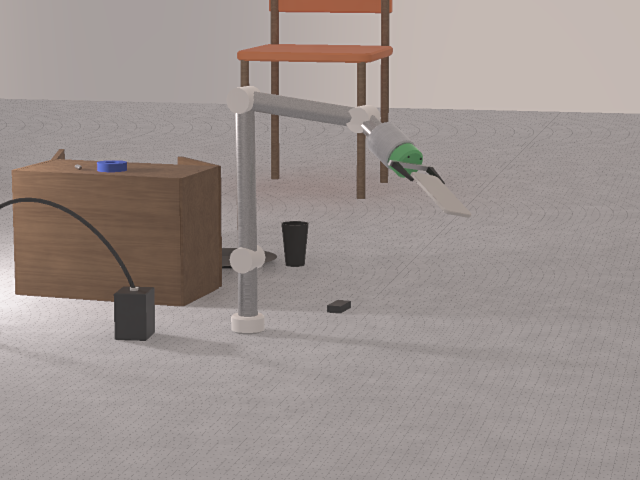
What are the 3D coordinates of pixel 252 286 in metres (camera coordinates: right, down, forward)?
(-0.141, 0.097, 3.658)

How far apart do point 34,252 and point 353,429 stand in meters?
1.320

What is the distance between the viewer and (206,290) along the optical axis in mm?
4062

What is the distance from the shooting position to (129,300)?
11.773ft

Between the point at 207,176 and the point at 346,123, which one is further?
the point at 207,176

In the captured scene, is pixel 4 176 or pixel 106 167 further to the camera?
pixel 4 176

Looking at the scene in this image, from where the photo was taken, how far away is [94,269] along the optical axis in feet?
13.079

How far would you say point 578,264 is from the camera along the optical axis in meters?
4.447

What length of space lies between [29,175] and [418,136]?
136.88 inches

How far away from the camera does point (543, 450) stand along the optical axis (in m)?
2.836

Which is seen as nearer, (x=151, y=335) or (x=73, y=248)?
(x=151, y=335)

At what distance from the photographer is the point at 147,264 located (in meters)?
3.943

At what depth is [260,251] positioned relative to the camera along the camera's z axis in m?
3.667

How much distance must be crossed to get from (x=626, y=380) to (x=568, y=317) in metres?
0.552

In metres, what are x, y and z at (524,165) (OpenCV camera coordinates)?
(0.743, -0.271, 6.373)

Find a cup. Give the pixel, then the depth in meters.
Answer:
[295,242], 4.392 meters

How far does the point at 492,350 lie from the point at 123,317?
0.756 meters

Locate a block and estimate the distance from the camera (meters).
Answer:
[338, 306], 3.862 meters

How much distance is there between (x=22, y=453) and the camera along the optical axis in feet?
9.238
